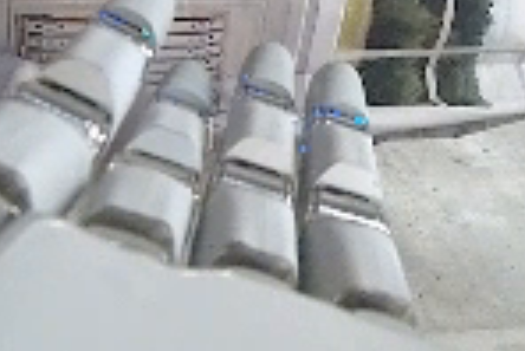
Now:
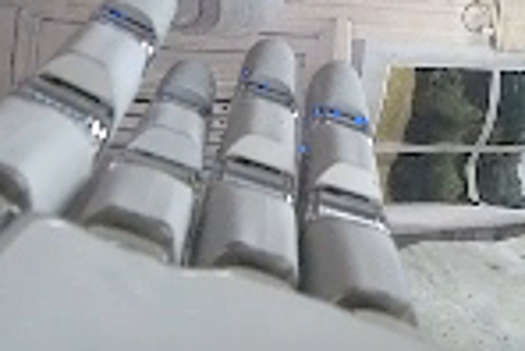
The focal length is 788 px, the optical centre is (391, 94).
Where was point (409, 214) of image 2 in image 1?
[375, 116]
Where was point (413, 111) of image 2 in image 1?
[373, 20]
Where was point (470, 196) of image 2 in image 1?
[430, 98]
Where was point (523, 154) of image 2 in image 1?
[479, 55]
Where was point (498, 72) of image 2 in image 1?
out of view
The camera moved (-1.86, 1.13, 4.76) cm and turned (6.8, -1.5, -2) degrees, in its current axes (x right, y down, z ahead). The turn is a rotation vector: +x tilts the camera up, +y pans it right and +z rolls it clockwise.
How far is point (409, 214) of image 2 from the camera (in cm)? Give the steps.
Same point in image 1: (375, 116)
Lens distortion: small, but non-square pixels can throw off triangulation
Estimated depth ≈ 82.0 cm
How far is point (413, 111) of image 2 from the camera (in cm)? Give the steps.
Same point in image 1: (373, 20)
Lens distortion: small, but non-square pixels can throw off triangulation
Estimated depth ≈ 81.1 cm
